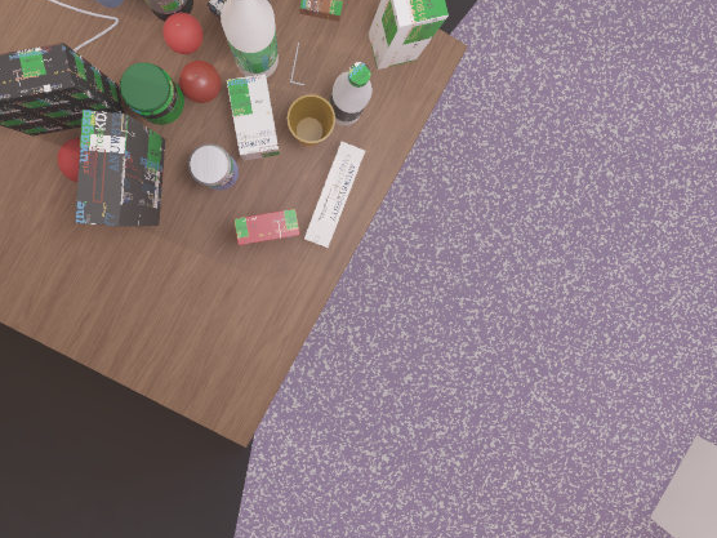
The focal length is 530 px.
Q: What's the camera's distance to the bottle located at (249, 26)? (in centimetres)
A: 71.1
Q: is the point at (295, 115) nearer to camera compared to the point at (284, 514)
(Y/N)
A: Y
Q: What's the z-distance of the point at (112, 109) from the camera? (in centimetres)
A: 84.4
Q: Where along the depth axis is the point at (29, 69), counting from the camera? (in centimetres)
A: 68.0
